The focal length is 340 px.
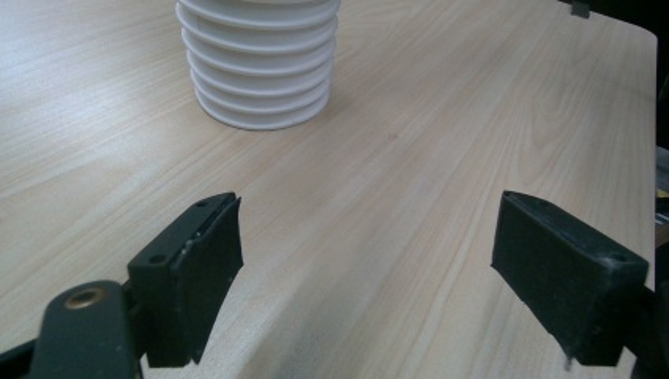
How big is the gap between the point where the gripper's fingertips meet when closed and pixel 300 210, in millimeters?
62

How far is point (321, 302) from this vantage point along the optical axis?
14.0cm

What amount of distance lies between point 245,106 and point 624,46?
1.344 ft

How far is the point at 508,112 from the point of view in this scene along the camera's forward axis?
24.9cm

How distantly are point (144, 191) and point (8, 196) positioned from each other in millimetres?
57

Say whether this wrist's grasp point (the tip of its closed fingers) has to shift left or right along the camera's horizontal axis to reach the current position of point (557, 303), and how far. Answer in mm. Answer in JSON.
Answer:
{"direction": "right", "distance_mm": 38}

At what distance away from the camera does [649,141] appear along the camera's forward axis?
0.248m

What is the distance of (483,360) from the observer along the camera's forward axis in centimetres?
13.3

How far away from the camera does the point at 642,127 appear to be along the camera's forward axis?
26.0 centimetres

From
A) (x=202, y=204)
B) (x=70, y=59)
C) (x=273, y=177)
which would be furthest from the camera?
(x=70, y=59)

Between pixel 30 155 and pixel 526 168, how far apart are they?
0.901ft

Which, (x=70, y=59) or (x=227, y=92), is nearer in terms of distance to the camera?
(x=227, y=92)

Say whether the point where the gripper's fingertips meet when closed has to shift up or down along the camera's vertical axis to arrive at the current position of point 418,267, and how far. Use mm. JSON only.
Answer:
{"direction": "down", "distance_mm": 28}

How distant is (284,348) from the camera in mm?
127

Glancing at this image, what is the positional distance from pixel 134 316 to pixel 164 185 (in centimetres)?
11.9

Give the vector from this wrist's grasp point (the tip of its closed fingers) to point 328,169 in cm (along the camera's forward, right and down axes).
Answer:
(7.6, -1.3, -1.8)

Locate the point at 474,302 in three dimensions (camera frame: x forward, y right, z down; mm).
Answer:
(148, 61, 49)

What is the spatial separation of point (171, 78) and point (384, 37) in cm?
18.2

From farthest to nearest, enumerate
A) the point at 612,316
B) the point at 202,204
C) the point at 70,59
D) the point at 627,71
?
the point at 627,71 → the point at 70,59 → the point at 202,204 → the point at 612,316

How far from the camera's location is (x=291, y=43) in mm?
168

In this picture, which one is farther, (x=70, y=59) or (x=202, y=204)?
(x=70, y=59)

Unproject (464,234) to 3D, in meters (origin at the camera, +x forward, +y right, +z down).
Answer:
(0.172, 0.065, 0.022)

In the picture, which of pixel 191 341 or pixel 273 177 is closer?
pixel 191 341

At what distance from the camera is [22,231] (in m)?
0.145

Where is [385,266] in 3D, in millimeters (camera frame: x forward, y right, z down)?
(155, 23, 34)

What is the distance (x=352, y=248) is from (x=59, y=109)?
0.185m

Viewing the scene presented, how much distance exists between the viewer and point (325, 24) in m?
0.179
